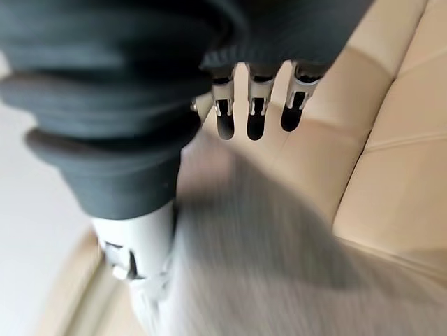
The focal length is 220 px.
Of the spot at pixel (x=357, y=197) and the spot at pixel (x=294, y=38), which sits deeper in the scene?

spot at pixel (x=357, y=197)

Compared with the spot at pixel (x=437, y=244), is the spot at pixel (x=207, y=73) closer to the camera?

Yes.

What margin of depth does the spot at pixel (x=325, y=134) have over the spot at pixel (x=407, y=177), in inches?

4.0

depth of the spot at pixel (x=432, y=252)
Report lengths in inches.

12.4

